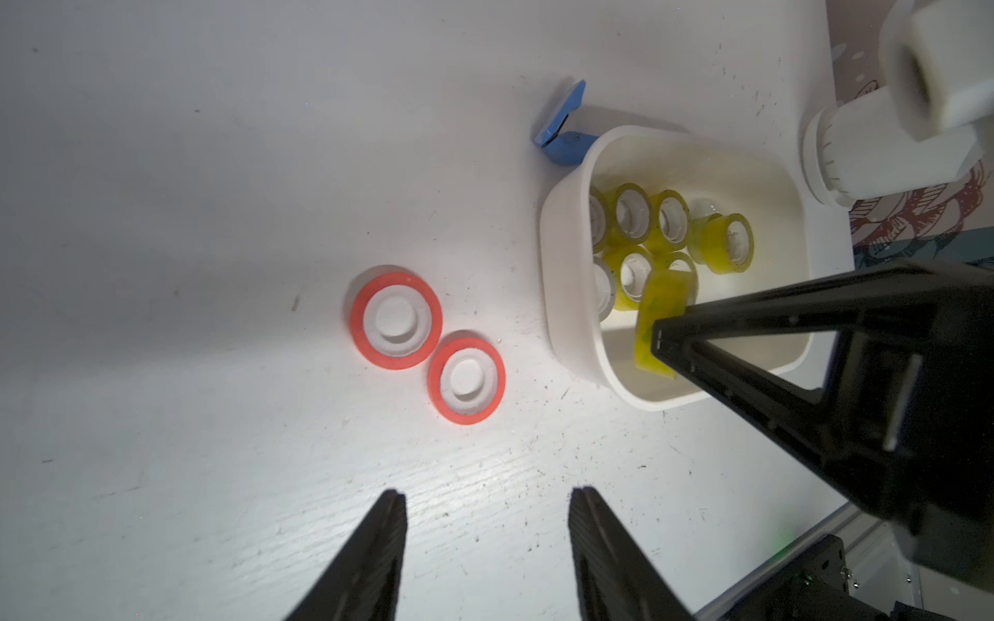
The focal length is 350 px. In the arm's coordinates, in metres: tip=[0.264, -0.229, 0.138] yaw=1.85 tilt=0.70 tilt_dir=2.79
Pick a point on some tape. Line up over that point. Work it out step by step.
Tape: pixel (395, 320)
Going straight down, the gripper lands at: (398, 410)
Offset right in the picture ≈ -0.003 m
Offset up in the picture ≈ 0.051 m
Picture right, in the arm's axes = (cos(yaw), sin(yaw)) = (cos(1.85), sin(1.85)) = (-0.276, 0.961)
Picture up, in the arm's axes = (-sin(yaw), cos(yaw)) = (-0.961, -0.276)
Move = offset right * picture right + offset up * picture up = -0.003 * (-0.276, 0.961) + 0.051 * (-0.961, -0.276) = (-0.048, -0.017) m
Goal = tip + move = (0.264, -0.229) + (-0.048, -0.017) = (0.216, -0.246) m
Distance to move = sqrt((-0.048)^2 + (-0.017)^2) = 0.051 m
Lined up before the move (within 0.02 m)? 0.051 >= 0.02, so no
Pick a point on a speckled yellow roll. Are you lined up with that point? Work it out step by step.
Speckled yellow roll: pixel (671, 231)
Going straight down, the gripper lands at: (398, 410)
Offset right in the picture ≈ 0.232 m
Offset up in the picture ≈ 0.126 m
Picture right, in the arm's axes = (cos(yaw), sin(yaw)) = (cos(1.85), sin(1.85)) = (-0.276, 0.961)
Picture up, in the arm's axes = (-sin(yaw), cos(yaw)) = (-0.961, -0.276)
Move = offset right * picture right + offset up * picture up = 0.232 * (-0.276, 0.961) + 0.126 * (-0.961, -0.276) = (-0.185, 0.188) m
Goal = tip + move = (0.264, -0.229) + (-0.185, 0.188) = (0.079, -0.041) m
Distance to move = sqrt((-0.185)^2 + 0.188^2) = 0.264 m
Lined up (within 0.02 m)? 0.264 >= 0.02, so no
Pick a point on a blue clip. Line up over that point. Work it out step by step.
Blue clip: pixel (564, 147)
Going straight down, the gripper lands at: (398, 410)
Offset right in the picture ≈ 0.109 m
Offset up in the picture ≈ 0.167 m
Picture right, in the arm's axes = (cos(yaw), sin(yaw)) = (cos(1.85), sin(1.85)) = (-0.276, 0.961)
Picture up, in the arm's axes = (-sin(yaw), cos(yaw)) = (-0.961, -0.276)
Move = offset right * picture right + offset up * picture up = 0.109 * (-0.276, 0.961) + 0.167 * (-0.961, -0.276) = (-0.191, 0.059) m
Goal = tip + move = (0.264, -0.229) + (-0.191, 0.059) = (0.073, -0.170) m
Distance to move = sqrt((-0.191)^2 + 0.059^2) = 0.200 m
Lined up before the move (within 0.02 m)? 0.200 >= 0.02, so no
